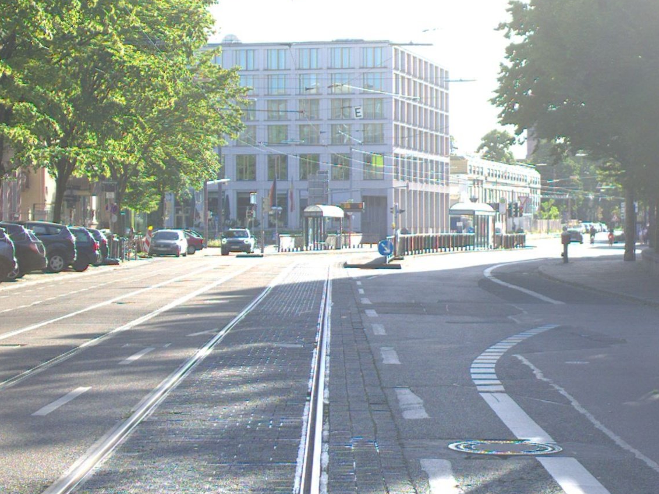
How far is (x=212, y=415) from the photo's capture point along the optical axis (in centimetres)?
1546

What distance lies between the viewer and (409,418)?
49.4 feet

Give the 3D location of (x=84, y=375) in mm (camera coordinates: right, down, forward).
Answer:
(-2346, 1221, 19104)

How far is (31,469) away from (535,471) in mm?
3050

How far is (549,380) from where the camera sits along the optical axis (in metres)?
18.5

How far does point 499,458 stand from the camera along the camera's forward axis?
12670mm

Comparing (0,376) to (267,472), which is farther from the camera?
(0,376)

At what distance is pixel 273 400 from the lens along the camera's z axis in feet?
54.6

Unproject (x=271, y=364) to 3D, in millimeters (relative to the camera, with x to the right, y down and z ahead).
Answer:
(-599, 1208, 20619)

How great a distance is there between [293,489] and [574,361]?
10.2m

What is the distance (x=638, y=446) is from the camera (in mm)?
13518

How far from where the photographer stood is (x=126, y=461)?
12.7m

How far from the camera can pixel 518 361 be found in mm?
20757

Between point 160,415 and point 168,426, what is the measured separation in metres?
1.11

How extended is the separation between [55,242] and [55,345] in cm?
3731

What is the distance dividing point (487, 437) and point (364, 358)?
7.55 m

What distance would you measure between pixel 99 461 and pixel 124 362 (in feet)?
26.0

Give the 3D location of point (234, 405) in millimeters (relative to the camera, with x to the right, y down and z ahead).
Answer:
(-760, 1269, 16009)

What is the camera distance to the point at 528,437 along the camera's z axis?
13.8m

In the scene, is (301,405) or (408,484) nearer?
(408,484)

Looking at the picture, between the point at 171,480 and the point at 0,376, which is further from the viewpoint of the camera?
the point at 0,376

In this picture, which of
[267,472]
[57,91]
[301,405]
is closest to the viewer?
[267,472]

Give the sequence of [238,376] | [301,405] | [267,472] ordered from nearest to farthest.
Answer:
[267,472]
[301,405]
[238,376]
